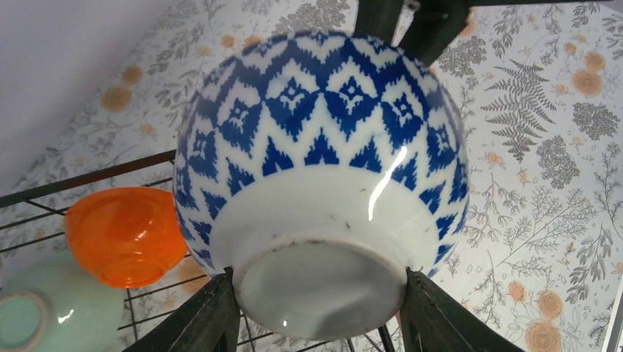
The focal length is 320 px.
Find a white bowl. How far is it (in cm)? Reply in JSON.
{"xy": [323, 183], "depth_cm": 7.8}
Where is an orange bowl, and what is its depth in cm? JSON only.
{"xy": [126, 243], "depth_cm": 27.3}
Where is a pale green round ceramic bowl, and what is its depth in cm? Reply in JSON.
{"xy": [61, 309], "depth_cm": 28.7}
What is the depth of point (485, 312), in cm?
36.4
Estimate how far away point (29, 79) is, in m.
0.353
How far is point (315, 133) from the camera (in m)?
0.078
